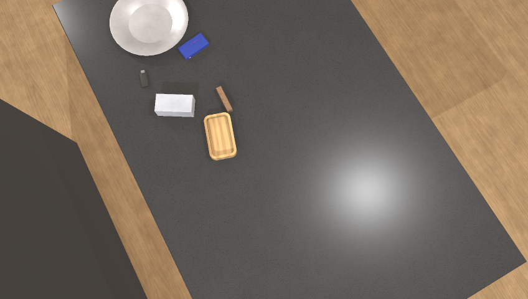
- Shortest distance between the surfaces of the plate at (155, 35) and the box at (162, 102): 92 millimetres
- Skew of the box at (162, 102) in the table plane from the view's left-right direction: 2°
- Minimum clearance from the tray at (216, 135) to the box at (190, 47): 137 millimetres
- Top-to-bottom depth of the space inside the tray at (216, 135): 12 millimetres
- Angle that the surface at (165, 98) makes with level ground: 0°
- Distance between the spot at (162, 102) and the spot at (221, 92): 120 millimetres
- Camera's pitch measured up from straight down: 14°
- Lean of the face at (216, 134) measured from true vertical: 90°
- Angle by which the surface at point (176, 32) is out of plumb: 69°
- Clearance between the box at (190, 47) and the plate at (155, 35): 9 millimetres
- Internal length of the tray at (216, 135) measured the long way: 82 millimetres
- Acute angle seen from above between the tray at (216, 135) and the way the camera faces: 12°
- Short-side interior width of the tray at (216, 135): 44 millimetres
